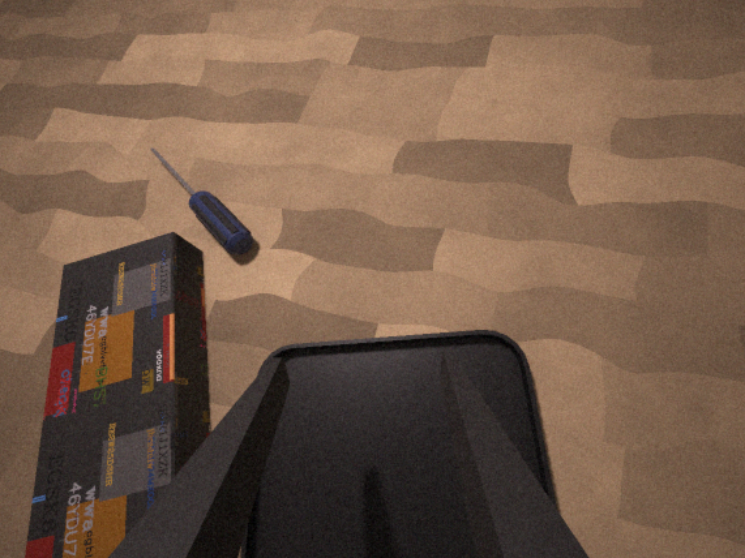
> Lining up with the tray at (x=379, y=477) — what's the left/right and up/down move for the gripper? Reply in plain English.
Move 5 millimetres right and 91 millimetres down to align with the tray at (x=379, y=477).
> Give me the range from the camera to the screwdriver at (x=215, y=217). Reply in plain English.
About 234 millimetres from the camera.
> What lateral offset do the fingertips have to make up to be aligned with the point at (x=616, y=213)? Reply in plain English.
It's 166 millimetres right.
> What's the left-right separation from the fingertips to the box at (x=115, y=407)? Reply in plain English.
150 millimetres left, roughly.
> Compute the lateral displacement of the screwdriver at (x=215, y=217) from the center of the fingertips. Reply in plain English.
From here, 116 millimetres left.
